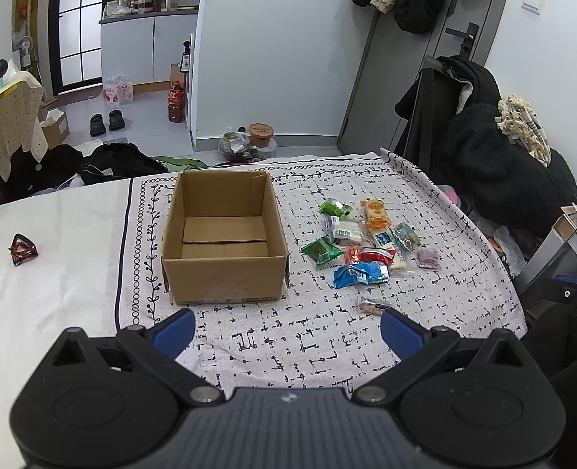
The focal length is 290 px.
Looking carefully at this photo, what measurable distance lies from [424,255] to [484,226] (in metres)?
0.296

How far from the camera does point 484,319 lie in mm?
415

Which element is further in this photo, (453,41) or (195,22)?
(195,22)

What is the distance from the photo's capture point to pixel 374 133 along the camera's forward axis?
4.843 ft

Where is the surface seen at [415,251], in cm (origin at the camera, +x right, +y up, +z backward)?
(25.1, -3.3, -52.4)

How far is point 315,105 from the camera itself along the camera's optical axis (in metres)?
1.581

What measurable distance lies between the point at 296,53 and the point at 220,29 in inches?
16.92

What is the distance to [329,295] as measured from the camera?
424 millimetres

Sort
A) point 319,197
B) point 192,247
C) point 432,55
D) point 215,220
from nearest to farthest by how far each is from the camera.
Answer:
point 192,247 < point 215,220 < point 319,197 < point 432,55

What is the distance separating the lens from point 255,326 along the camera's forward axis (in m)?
0.369

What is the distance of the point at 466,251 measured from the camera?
538mm

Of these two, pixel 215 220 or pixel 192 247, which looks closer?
pixel 192 247

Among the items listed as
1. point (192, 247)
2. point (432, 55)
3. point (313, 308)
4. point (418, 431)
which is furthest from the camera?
point (432, 55)

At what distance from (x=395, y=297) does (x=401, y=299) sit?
0.012 metres

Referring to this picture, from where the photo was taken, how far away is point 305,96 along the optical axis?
151.8 centimetres

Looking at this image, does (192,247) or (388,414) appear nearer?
(388,414)

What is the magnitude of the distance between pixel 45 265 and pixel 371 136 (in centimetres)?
158.5

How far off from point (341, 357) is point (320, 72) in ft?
5.036

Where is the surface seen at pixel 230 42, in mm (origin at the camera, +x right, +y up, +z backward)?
(-291, 963, -1162)

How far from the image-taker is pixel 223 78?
129.5cm

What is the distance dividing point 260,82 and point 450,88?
1.052 metres

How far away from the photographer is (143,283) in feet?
1.269

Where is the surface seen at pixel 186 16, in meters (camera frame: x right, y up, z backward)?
(-0.854, 1.841, -1.751)
